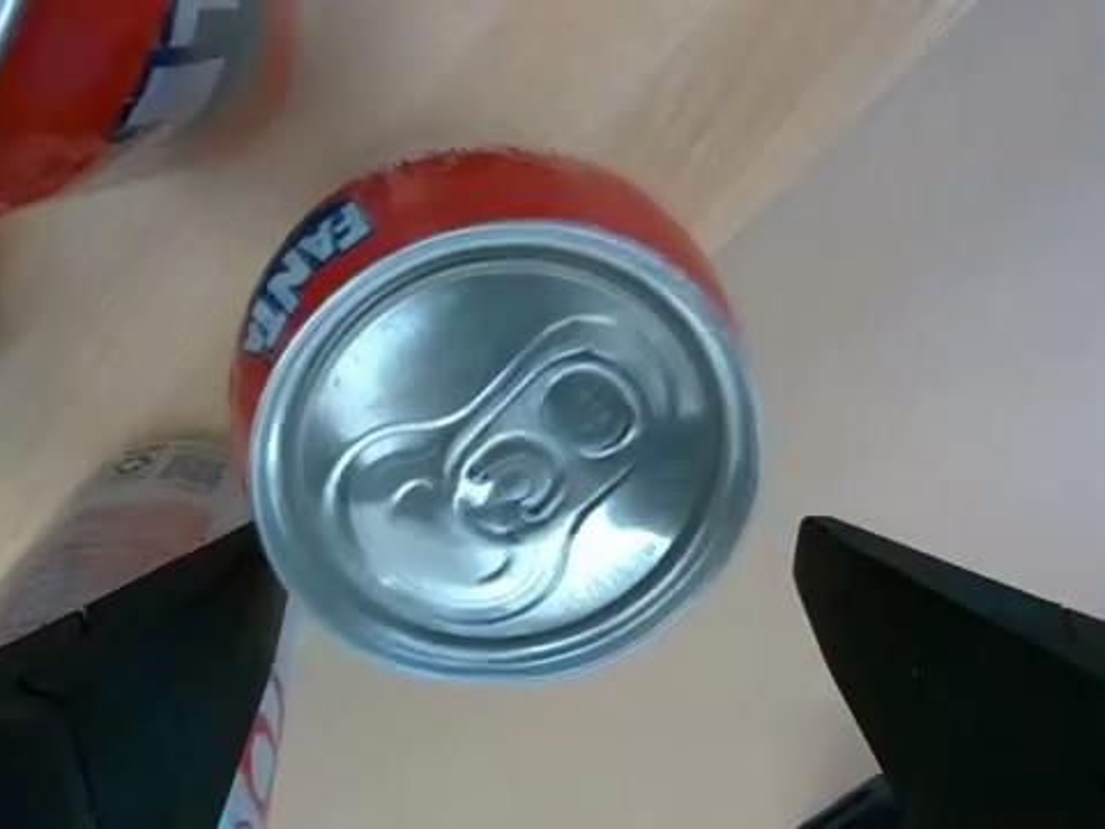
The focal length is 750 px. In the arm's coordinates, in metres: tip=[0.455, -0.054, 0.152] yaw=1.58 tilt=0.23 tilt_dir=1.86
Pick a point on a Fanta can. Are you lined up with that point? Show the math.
Fanta can: at (505, 470)
Going straight down, the gripper lands at: (546, 551)
Offset right in the picture ≈ -0.011 m
Offset up in the picture ≈ 0.020 m
Picture right, in the arm's axes = (cos(yaw), sin(yaw)) = (cos(1.58), sin(1.58)) = (-0.009, 1.000)
Picture up, in the arm's axes = (-sin(yaw), cos(yaw)) = (-1.000, -0.009)
Move = offset right * picture right + offset up * picture up = -0.011 * (-0.009, 1.000) + 0.020 * (-1.000, -0.009) = (-0.020, -0.011) m
New position = tip + move = (0.455, -0.054) + (-0.020, -0.011) = (0.435, -0.065) m
Length of the move = sqrt((-0.020)^2 + (-0.011)^2) = 0.023 m
Lined up (within 0.02 m)? 0.023 >= 0.02, so no
